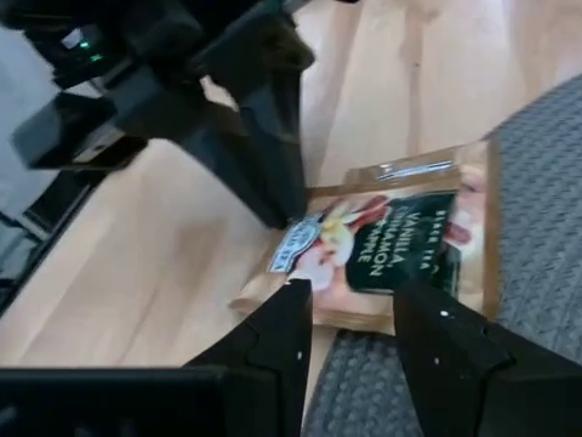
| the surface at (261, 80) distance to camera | 16.2cm. |
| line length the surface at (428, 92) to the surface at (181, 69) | 11.2cm. |
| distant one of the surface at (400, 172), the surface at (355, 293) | The surface at (400, 172). |
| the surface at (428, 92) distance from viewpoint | 18.5cm. |
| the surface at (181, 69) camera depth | 16.5cm. |
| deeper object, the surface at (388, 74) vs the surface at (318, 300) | The surface at (388, 74). |
